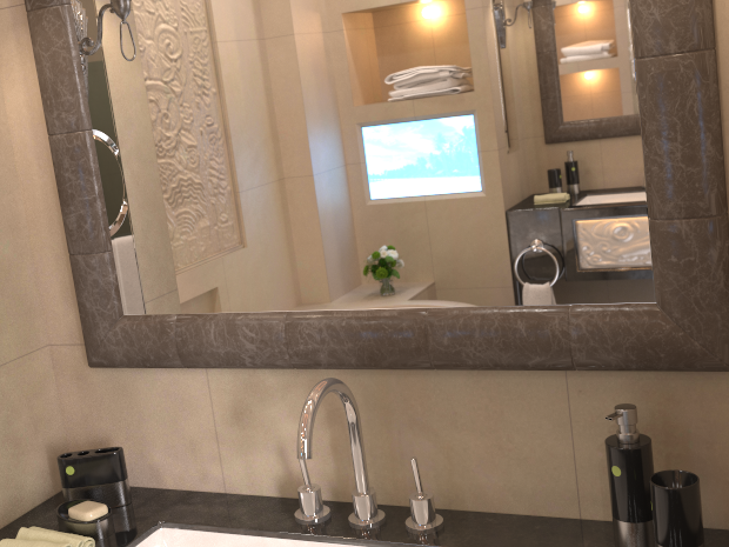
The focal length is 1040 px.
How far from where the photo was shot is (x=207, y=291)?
1795mm

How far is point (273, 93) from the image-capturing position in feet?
5.45

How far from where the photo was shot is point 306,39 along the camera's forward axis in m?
1.62

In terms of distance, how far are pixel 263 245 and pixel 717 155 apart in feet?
2.35

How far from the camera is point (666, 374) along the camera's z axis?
1.54 meters

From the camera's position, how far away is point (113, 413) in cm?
197

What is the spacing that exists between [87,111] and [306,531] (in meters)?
0.81

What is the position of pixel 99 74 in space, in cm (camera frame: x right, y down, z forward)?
(-46, -35, 178)

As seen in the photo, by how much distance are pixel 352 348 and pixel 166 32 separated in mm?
608

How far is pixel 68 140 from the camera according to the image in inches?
71.5

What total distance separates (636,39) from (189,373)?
954mm

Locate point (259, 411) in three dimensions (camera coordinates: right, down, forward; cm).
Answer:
(-19, 24, 183)

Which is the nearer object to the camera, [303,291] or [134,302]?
[303,291]

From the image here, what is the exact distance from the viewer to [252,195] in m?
1.72

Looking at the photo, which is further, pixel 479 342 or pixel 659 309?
pixel 479 342

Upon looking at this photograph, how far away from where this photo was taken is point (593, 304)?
1536 millimetres

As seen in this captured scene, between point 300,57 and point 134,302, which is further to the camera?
point 134,302

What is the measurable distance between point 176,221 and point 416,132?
470mm

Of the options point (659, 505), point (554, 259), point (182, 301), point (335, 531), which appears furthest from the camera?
point (182, 301)

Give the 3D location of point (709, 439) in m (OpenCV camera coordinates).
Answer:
(0.49, 0.24, 1.53)

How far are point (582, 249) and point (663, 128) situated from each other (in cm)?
21

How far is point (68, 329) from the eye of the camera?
196 centimetres

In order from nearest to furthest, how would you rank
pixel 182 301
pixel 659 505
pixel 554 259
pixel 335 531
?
1. pixel 659 505
2. pixel 554 259
3. pixel 335 531
4. pixel 182 301
